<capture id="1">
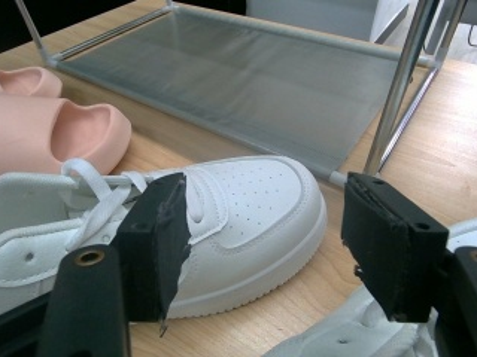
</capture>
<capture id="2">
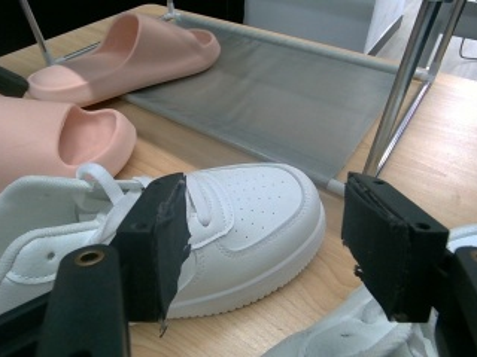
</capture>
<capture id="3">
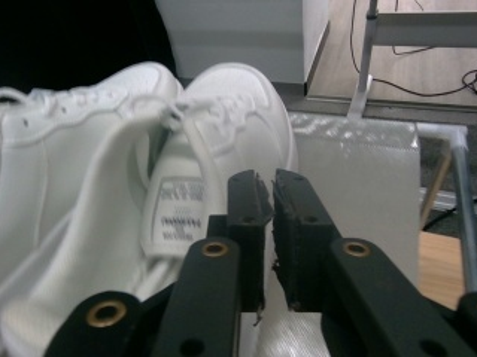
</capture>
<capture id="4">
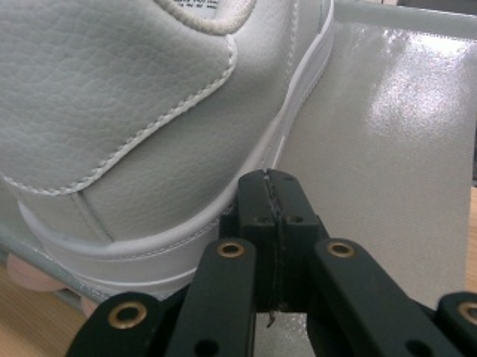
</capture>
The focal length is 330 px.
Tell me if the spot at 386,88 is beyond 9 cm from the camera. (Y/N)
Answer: Y
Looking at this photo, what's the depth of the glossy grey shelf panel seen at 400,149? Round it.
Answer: 16 cm
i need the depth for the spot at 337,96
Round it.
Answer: 19 cm
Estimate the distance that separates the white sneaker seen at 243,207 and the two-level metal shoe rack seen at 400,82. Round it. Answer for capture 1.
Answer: 12 cm
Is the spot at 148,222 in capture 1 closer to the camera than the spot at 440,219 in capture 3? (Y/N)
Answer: Y
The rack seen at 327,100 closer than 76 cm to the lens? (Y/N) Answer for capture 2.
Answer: Y
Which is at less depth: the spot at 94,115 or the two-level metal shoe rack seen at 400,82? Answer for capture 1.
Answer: the two-level metal shoe rack seen at 400,82
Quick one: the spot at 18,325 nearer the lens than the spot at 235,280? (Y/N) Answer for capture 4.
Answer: N
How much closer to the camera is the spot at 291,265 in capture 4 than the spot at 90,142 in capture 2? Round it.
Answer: 26 cm
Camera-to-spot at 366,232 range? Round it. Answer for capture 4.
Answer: 12 cm
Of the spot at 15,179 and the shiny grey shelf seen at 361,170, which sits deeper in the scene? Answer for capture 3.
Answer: the shiny grey shelf seen at 361,170
